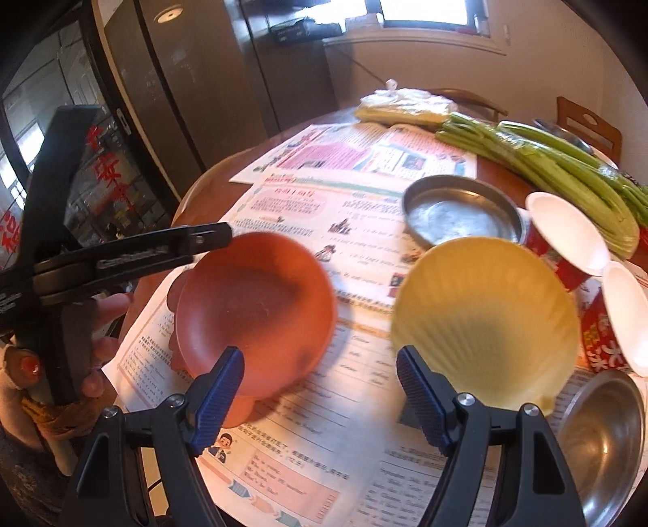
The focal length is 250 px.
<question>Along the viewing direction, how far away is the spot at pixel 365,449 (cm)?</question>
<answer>about 13.0 cm</answer>
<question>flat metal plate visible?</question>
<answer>yep</answer>
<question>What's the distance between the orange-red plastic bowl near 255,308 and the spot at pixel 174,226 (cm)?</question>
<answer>about 26.1 cm</answer>
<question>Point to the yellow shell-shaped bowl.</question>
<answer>486,320</answer>
